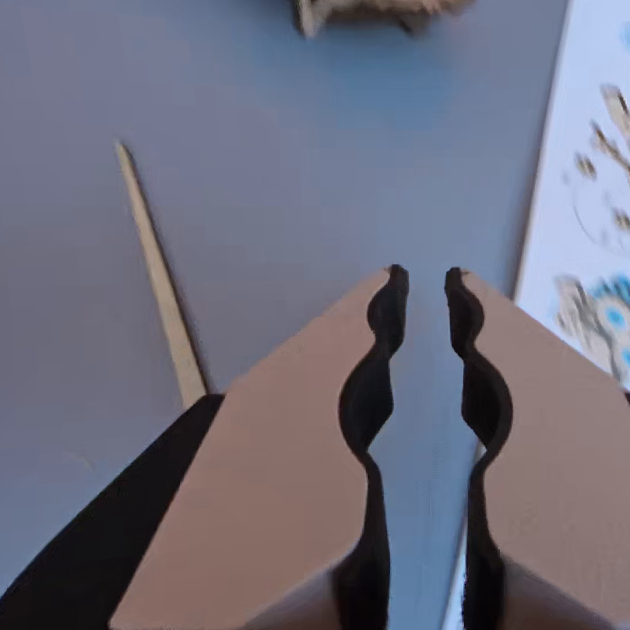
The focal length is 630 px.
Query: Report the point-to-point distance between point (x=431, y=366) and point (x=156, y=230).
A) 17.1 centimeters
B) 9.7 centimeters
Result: B
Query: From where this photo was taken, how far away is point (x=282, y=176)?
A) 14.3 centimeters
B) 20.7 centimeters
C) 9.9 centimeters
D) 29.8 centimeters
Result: B
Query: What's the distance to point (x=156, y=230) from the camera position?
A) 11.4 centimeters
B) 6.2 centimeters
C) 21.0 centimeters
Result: C
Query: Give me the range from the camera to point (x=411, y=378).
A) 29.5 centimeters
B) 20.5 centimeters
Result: B
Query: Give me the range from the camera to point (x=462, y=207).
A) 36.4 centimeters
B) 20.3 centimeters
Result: B
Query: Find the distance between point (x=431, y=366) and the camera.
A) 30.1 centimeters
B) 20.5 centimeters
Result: B
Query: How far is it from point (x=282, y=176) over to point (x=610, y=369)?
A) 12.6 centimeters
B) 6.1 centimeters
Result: A
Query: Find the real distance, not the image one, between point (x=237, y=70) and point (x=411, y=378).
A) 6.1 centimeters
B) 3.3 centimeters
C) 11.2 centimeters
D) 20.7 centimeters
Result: C
